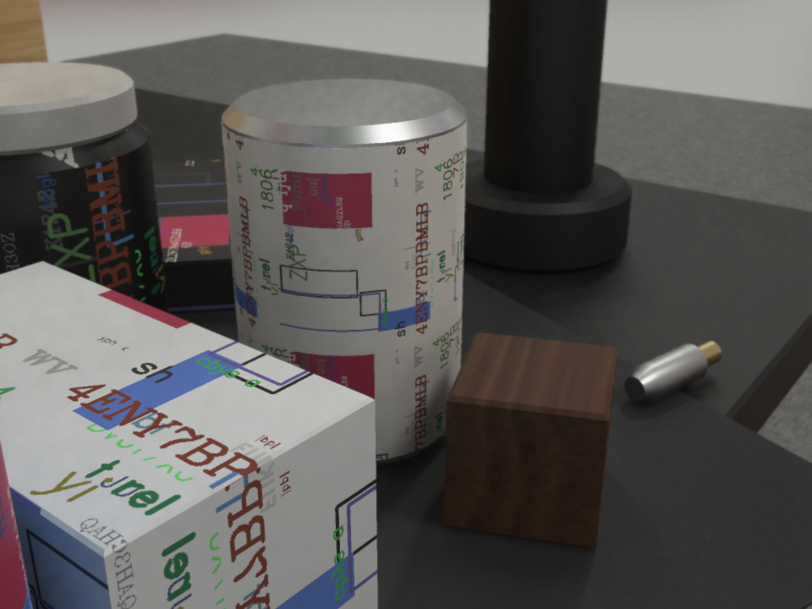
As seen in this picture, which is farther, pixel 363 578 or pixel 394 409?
pixel 394 409

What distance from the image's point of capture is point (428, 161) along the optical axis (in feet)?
0.91

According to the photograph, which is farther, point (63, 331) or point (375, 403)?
point (375, 403)

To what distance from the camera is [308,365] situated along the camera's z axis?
0.29 m

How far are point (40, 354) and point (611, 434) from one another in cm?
18.7

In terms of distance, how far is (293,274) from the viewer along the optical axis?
28.3cm

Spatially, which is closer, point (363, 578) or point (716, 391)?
point (363, 578)

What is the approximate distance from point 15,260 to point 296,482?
0.15 meters

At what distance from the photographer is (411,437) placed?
0.31 m

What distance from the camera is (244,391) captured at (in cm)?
21.8

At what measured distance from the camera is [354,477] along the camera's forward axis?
0.713 feet

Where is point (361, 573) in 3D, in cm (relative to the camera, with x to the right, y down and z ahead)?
(-1.0, 6.3, 23.0)

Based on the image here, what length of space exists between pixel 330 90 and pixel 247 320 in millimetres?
77

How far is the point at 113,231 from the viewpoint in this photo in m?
0.32

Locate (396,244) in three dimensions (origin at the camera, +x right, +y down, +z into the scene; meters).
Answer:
(-0.003, -0.017, 0.281)

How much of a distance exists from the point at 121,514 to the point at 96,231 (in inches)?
6.28

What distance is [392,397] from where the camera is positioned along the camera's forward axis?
300 millimetres
